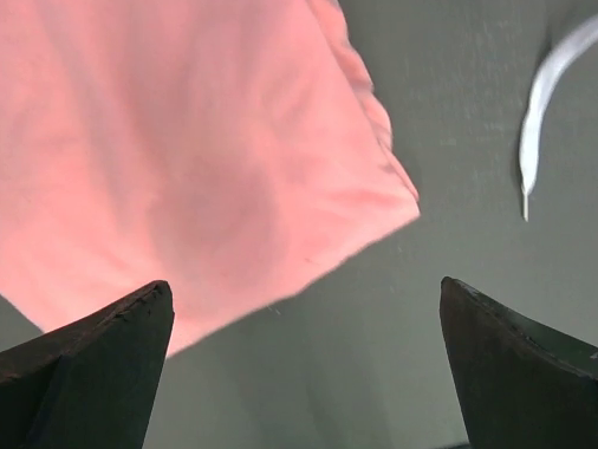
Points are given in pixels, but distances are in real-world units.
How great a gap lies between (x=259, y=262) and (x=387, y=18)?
0.489ft

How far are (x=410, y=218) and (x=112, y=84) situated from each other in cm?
17.4

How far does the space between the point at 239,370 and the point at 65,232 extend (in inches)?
5.81

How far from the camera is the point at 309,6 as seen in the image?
0.719 feet

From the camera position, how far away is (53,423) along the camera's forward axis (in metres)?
0.080

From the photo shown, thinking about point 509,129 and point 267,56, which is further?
point 509,129

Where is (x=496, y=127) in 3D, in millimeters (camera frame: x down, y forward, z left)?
(-57, 270, -116)

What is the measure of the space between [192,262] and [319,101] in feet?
0.368

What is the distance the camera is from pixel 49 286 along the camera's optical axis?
10.15 inches

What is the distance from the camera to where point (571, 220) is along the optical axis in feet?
0.960

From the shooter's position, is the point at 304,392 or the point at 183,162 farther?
the point at 304,392

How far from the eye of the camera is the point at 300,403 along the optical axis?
1.091 ft

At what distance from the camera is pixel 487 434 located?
0.356 feet

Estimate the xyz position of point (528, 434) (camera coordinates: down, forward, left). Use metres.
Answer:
(0.041, 0.088, -0.045)

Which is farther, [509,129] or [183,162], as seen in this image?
[509,129]

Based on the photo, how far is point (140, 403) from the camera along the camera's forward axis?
4.71 inches

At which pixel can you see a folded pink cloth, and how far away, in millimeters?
[154,125], 243 millimeters

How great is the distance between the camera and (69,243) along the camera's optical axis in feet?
0.828
